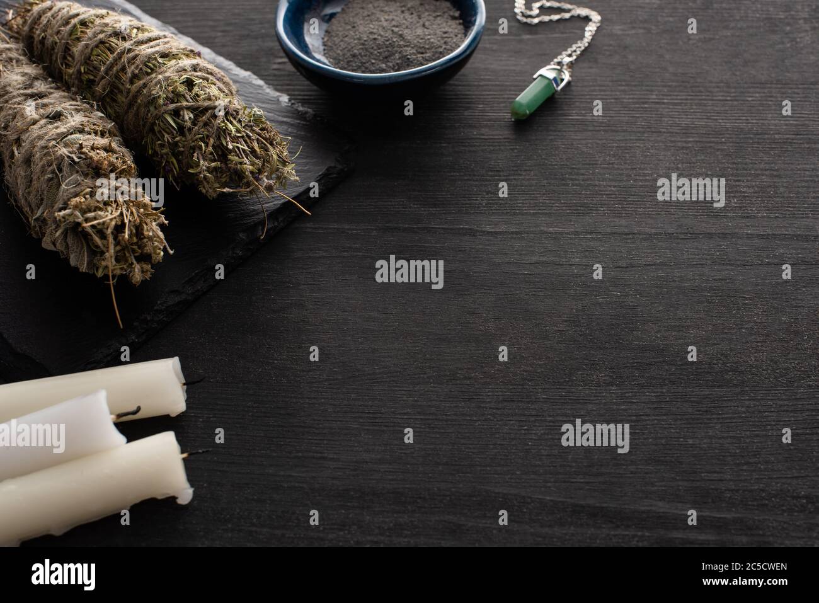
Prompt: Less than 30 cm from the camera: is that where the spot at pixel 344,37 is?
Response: No

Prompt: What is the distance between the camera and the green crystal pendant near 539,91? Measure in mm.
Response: 551 mm

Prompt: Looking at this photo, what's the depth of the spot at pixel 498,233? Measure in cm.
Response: 51.6 cm

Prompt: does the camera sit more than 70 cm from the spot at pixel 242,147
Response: No

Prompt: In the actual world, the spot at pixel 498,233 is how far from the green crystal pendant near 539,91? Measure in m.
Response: 0.078 m

